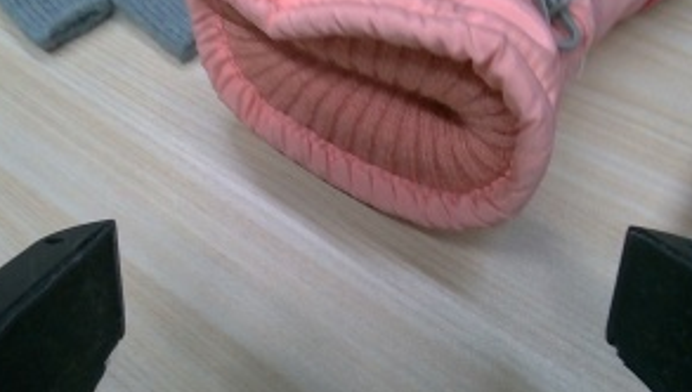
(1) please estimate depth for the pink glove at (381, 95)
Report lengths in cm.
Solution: 12.3cm
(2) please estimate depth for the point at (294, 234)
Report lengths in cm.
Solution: 13.5cm
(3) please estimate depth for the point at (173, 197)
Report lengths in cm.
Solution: 13.9cm
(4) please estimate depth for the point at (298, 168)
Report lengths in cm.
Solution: 14.4cm
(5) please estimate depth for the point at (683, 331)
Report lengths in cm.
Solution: 7.7cm
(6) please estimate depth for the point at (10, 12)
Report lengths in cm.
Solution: 16.2cm
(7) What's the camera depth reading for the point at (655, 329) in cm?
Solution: 8.2cm
